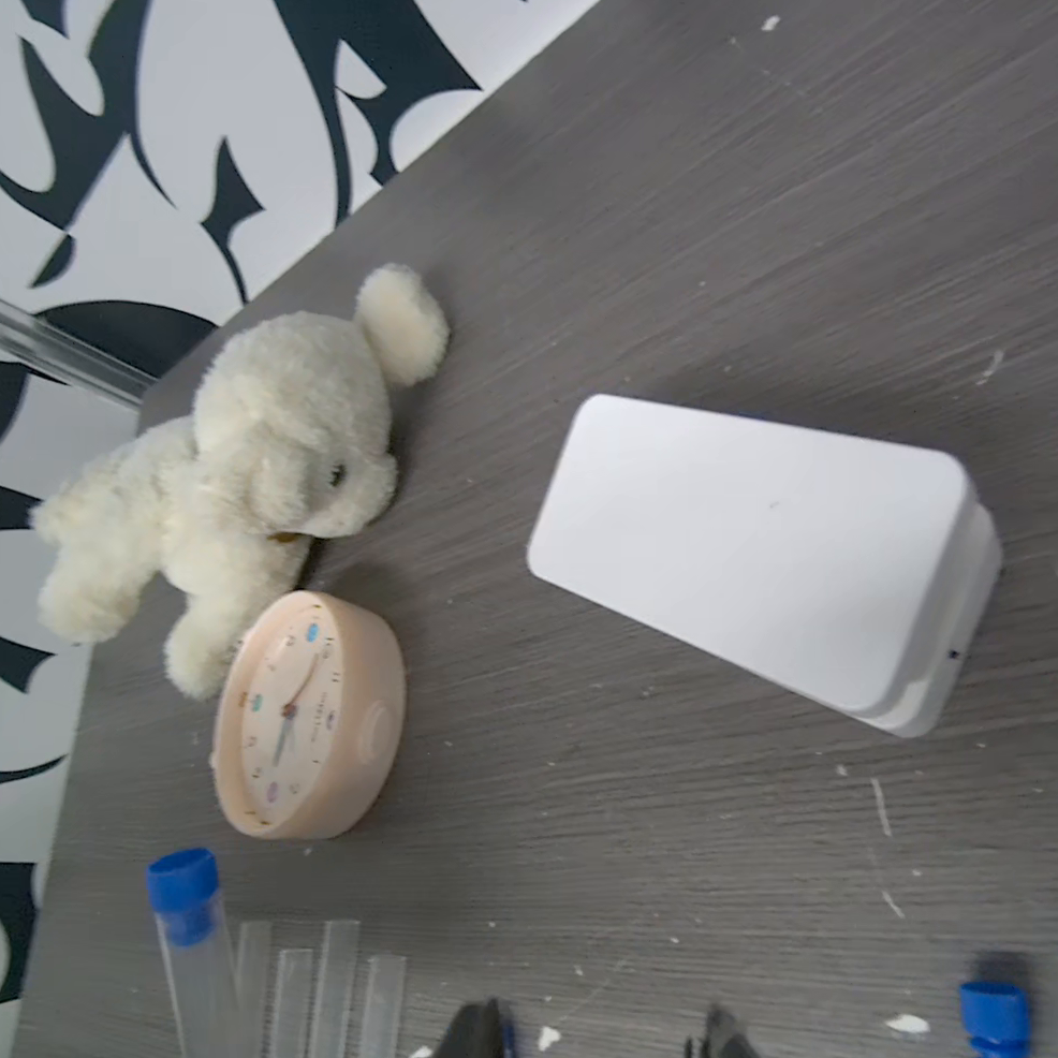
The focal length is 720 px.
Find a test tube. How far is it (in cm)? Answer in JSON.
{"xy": [178, 876], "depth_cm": 18.3}
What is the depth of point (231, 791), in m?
0.390
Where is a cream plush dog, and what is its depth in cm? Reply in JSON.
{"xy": [200, 504], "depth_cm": 34.8}
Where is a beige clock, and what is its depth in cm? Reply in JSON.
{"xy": [314, 684], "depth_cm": 37.9}
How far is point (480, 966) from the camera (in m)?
0.316
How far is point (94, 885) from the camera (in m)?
0.559
